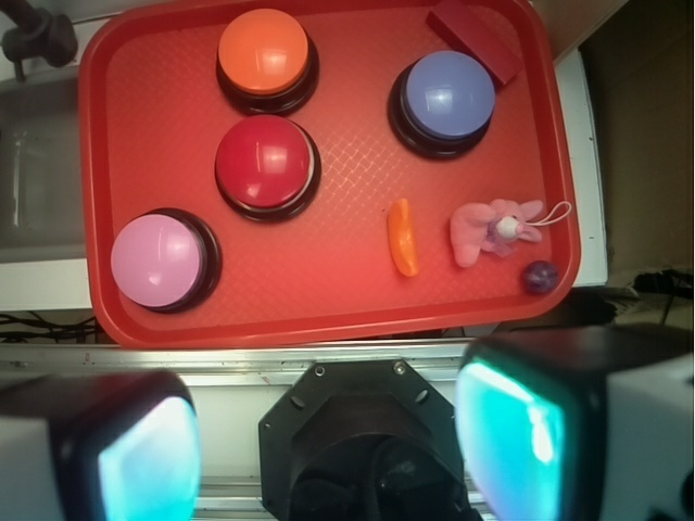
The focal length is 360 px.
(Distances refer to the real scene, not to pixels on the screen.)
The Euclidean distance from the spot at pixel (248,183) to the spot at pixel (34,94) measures 23.5 cm.
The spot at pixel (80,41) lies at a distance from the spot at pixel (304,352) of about 34.9 cm.
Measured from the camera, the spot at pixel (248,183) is 26.7 cm away.
